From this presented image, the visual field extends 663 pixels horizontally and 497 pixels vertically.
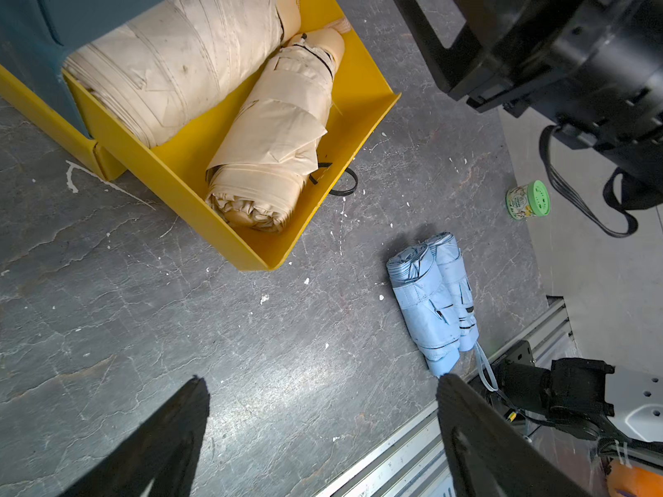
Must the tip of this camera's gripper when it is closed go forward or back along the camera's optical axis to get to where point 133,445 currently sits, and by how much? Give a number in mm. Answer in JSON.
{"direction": "back", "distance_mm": 32}

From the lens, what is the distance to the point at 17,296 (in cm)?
19.0

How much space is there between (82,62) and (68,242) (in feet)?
0.466

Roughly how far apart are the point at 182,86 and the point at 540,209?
2.112 ft

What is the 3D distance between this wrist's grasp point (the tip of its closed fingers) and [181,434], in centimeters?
4.4

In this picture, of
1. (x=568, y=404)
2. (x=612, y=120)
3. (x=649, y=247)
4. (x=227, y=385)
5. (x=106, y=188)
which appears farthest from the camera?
(x=649, y=247)

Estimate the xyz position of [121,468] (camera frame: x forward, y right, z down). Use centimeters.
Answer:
(5.9, -4.5, 4.4)

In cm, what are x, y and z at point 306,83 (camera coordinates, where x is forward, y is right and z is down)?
(19.3, -1.8, -11.0)

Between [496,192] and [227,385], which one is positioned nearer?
[227,385]

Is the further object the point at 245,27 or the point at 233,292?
the point at 233,292

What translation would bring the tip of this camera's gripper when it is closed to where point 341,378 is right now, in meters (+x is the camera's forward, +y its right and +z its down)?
(0.229, 0.014, 0.092)

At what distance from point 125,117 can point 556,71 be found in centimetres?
21.3

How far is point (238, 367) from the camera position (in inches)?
10.49

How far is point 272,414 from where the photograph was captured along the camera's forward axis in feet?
0.914

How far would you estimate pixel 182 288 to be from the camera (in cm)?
24.8

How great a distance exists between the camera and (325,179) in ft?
0.630

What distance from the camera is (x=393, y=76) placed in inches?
17.67

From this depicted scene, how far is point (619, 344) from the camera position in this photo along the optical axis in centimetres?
61.8

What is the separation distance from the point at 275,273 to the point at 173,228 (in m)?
0.105

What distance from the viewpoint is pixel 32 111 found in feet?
0.566

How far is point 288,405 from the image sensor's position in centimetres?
28.9

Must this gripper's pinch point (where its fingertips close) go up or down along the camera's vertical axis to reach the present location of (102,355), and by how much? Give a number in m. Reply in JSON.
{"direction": "down", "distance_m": 0.030}

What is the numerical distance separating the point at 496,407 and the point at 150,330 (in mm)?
496

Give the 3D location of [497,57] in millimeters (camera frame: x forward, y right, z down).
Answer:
(129, 77, -84)

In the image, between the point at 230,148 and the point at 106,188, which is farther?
the point at 106,188

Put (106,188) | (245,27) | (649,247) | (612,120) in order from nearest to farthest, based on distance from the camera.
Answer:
(612,120) → (245,27) → (106,188) → (649,247)

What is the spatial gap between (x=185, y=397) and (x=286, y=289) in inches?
8.69
